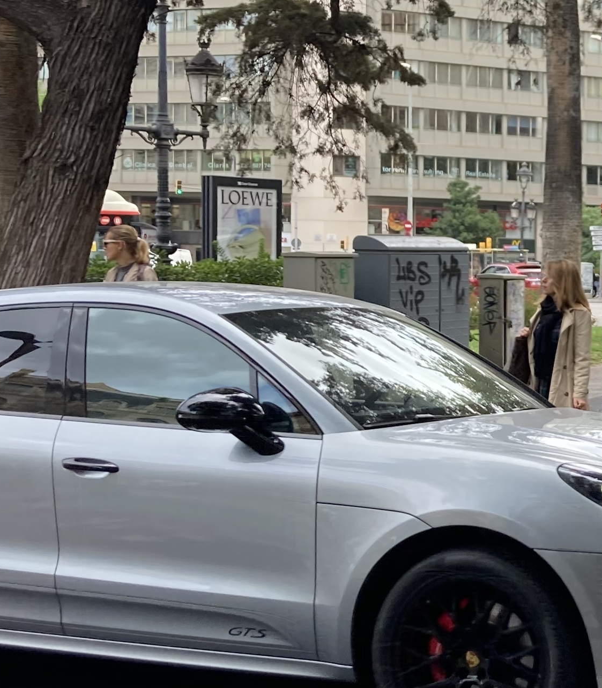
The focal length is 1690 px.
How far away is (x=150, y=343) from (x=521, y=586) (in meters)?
1.77

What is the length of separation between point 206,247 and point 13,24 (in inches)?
213

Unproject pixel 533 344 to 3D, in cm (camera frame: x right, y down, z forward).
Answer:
(163, 1, 1178)

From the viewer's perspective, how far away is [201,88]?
26.0m

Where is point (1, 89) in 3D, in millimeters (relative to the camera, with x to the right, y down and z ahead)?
(-3076, -2622, 17680)

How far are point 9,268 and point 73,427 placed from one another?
645 cm

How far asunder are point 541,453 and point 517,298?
12122 mm

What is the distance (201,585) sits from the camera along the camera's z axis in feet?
19.0

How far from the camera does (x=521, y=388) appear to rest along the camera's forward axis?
6.98 m

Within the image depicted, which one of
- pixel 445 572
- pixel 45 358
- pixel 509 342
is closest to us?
pixel 445 572

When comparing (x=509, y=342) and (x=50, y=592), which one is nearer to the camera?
(x=50, y=592)

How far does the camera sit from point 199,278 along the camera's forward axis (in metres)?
20.4

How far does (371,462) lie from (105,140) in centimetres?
738

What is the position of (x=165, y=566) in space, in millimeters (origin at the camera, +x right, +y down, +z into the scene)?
(-471, 774, 5887)

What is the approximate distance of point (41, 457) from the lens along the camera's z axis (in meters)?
6.19

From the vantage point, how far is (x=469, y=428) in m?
5.92

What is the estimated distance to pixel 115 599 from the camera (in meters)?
5.98

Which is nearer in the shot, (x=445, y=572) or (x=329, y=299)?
(x=445, y=572)

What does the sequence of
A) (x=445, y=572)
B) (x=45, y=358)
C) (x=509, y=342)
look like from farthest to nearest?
(x=509, y=342) > (x=45, y=358) > (x=445, y=572)

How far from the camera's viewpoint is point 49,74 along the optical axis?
12.9 metres

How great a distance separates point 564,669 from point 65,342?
2.33m

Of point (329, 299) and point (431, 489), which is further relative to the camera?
point (329, 299)

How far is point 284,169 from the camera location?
21.4 m
